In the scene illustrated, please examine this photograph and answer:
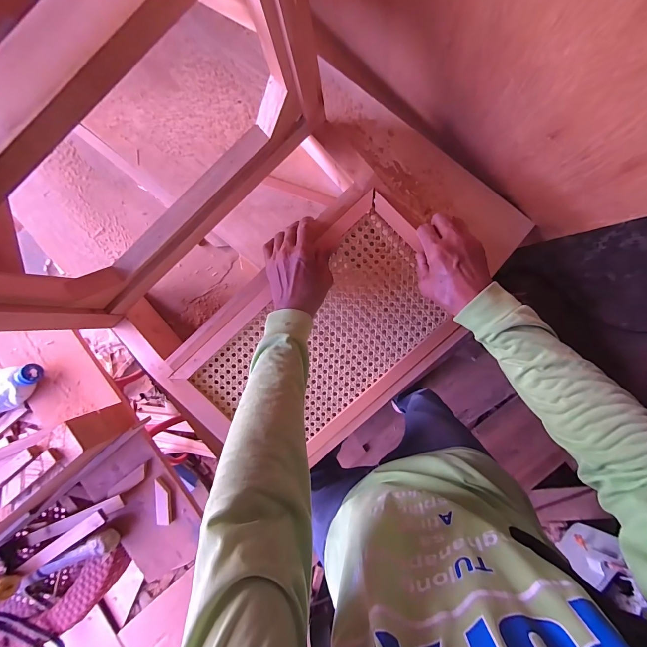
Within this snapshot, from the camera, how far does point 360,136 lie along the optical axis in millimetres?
574

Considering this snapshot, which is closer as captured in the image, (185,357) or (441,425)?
(185,357)

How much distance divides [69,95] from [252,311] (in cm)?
32.4

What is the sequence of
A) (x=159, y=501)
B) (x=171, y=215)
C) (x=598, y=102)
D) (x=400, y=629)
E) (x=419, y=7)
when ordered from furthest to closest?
1. (x=159, y=501)
2. (x=171, y=215)
3. (x=419, y=7)
4. (x=598, y=102)
5. (x=400, y=629)

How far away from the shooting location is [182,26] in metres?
0.60

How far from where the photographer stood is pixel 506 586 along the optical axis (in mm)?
272

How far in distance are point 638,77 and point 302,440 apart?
1.466 ft

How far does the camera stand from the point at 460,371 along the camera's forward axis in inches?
57.79

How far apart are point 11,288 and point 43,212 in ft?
1.30

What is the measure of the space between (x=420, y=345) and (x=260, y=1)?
480 mm

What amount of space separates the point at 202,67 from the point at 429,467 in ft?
2.82

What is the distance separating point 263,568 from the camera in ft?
0.83

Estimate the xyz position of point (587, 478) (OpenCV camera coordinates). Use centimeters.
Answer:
(29.5, 17.2, 34.9)

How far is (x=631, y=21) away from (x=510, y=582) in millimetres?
444

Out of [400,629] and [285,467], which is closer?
[400,629]

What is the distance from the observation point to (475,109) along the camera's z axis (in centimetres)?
43.7

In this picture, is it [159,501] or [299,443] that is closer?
[299,443]

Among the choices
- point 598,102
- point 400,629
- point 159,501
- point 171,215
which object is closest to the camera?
point 400,629

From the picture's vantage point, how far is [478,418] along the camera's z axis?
146.7 cm

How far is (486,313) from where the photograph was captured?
1.227 ft

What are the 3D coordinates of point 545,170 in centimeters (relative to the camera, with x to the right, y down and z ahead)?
(30.4, -21.0, 42.2)

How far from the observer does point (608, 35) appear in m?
0.23

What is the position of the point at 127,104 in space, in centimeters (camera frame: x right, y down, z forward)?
(-38.5, -43.1, 60.9)
